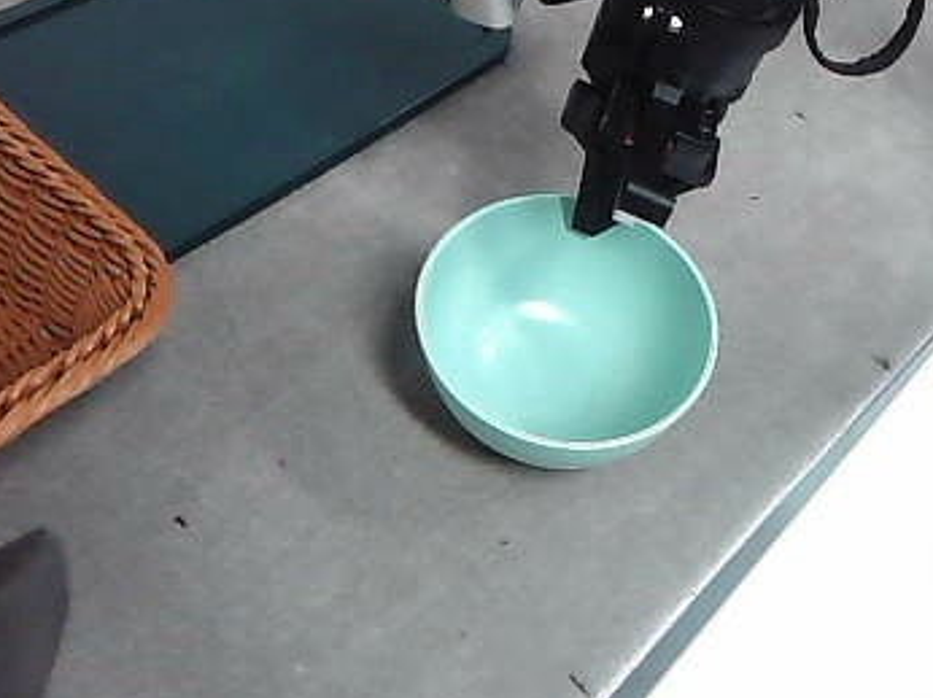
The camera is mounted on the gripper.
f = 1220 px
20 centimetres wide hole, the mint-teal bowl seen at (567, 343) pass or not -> yes
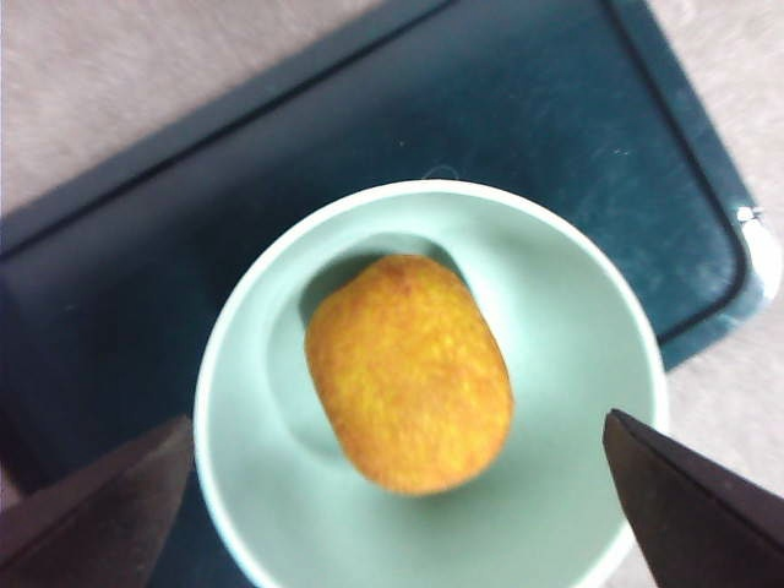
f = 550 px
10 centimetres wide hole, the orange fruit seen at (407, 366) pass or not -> yes
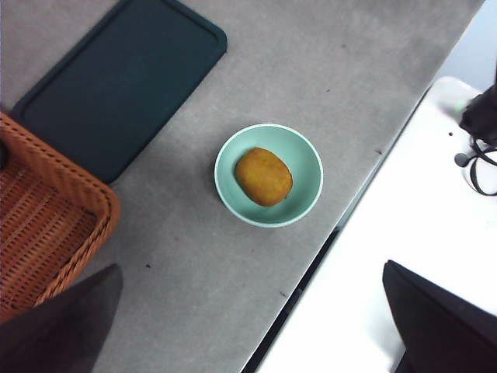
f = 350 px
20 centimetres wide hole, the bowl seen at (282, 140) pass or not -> yes
